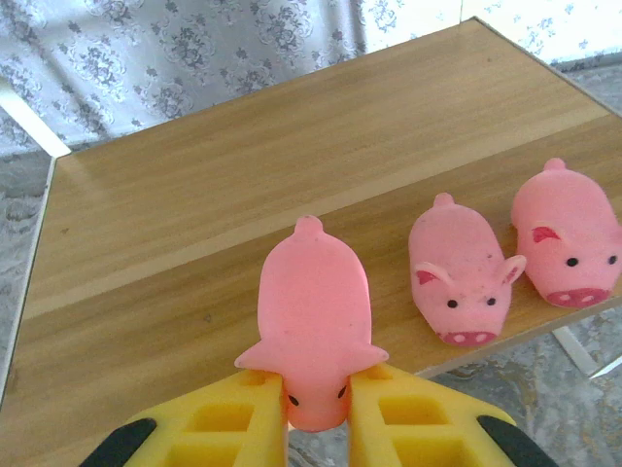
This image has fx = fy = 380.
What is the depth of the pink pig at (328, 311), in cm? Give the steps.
True size ≈ 3.2 cm
Endpoints: (274, 372), (365, 271)
Size in the image = √((365 - 274)² + (372 - 271)²) = 136 px
Distance from the camera = focal length × true size / size in the image = 380 × 3.2 / 136 = 8.9 cm
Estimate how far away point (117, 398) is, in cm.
13.8
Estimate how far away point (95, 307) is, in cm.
16.5
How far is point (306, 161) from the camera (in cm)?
19.8
